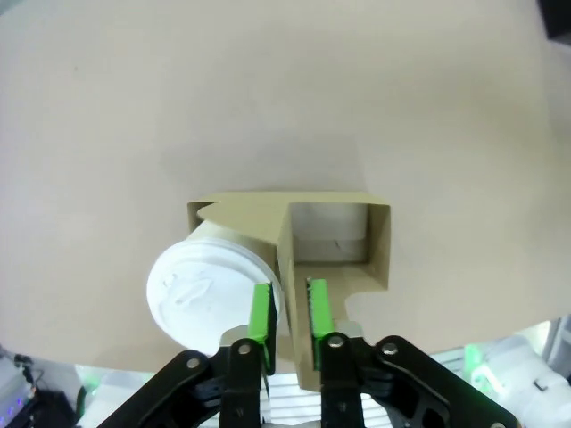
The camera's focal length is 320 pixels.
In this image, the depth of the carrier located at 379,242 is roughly 14 in.
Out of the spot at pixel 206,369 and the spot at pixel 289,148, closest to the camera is the spot at pixel 206,369.
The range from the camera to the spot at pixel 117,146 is 14 in.
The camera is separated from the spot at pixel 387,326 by 16 in.
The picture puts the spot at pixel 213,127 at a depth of 14 in.
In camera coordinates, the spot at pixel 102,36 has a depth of 13 in.
